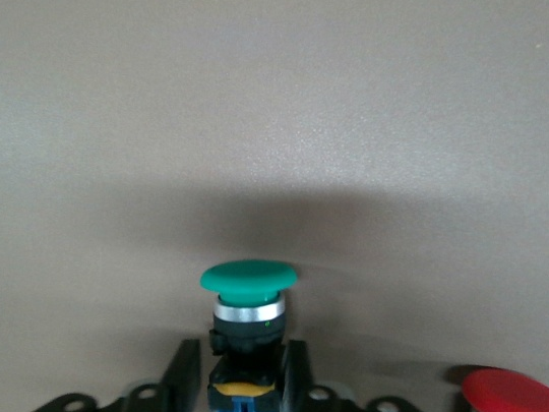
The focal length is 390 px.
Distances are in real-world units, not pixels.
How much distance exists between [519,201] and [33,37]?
0.23m

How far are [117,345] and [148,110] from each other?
11.3cm

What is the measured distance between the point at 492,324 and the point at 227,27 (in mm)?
172

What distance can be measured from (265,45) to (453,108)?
0.08m

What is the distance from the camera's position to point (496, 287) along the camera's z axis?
16.6 centimetres

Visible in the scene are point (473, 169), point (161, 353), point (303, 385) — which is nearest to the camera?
point (303, 385)

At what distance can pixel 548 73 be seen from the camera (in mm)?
160

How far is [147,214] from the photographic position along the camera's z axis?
0.18 m

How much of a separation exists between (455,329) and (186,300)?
0.12 m

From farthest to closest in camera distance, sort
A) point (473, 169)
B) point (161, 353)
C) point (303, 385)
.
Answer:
point (161, 353)
point (473, 169)
point (303, 385)

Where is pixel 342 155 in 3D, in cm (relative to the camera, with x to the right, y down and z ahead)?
(2.9, -2.2, 17.1)

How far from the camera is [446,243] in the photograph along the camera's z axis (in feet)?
0.55

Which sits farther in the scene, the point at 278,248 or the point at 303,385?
the point at 278,248

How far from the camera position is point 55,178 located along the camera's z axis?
0.614ft

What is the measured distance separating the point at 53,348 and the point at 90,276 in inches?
1.72

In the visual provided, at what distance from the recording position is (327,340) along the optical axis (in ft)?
0.58

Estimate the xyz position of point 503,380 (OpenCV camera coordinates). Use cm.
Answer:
(9.3, 7.1, 15.6)

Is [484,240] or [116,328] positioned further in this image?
[116,328]

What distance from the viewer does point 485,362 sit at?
0.551 ft

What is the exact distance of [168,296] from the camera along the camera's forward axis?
184 mm

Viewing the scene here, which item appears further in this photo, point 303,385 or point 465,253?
point 465,253

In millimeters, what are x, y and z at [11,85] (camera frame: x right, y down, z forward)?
(-126, -57, 188)

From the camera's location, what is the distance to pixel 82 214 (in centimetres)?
18.7
